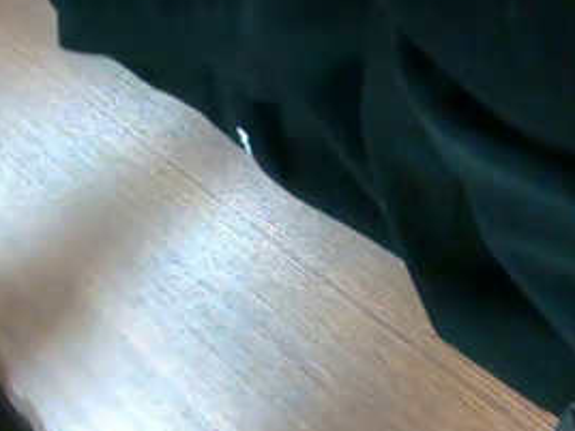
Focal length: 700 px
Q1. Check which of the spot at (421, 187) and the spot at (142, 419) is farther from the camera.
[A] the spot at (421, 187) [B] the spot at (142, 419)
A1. B

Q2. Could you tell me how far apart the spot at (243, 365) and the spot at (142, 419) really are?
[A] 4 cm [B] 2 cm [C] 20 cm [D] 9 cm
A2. D

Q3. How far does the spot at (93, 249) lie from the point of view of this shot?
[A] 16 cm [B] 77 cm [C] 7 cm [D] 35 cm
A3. D

